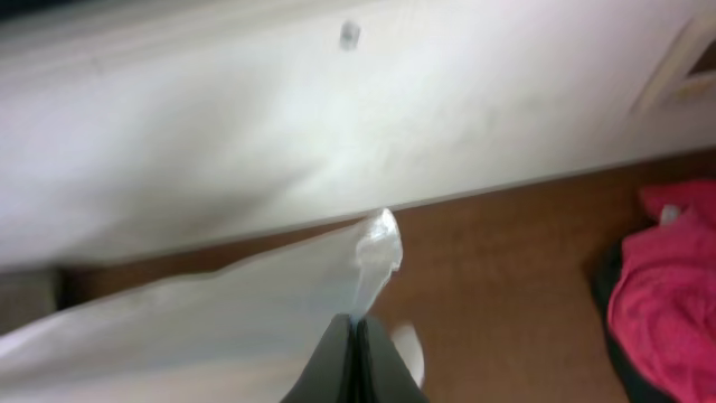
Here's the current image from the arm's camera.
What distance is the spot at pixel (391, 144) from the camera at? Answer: 19.0 in.
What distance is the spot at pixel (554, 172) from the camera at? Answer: 23.1 in.
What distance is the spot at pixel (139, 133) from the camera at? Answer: 16.3 in.
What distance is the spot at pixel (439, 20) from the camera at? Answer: 13.3 in.
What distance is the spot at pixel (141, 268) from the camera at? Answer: 25.5 in.
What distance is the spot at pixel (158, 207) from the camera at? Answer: 21.3 in.
